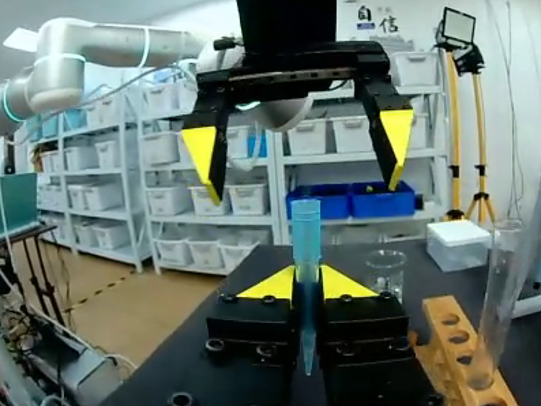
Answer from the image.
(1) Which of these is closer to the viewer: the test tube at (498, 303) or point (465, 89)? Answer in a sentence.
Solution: For the test tube at (498, 303) versus point (465, 89), closer to the camera is the test tube at (498, 303).
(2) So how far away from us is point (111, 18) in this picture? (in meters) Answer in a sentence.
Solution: In this image, the depth of point (111, 18) is roughly 2.39m.
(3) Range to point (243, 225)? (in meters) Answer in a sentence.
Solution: Relative to the camera, point (243, 225) sits at a depth of 2.31m.
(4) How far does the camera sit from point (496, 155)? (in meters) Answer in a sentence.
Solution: Relative to the camera, point (496, 155) sits at a depth of 1.87m.
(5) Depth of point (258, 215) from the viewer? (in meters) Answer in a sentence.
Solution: Relative to the camera, point (258, 215) sits at a depth of 2.08m.
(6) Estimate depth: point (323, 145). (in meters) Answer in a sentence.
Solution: The camera sees point (323, 145) at a depth of 1.85m.
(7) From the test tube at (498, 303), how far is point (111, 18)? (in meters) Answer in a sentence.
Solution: A straight line from the test tube at (498, 303) to point (111, 18) would be 3.66m long.
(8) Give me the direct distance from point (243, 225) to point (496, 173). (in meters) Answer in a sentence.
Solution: Point (243, 225) and point (496, 173) are 2.21m apart.
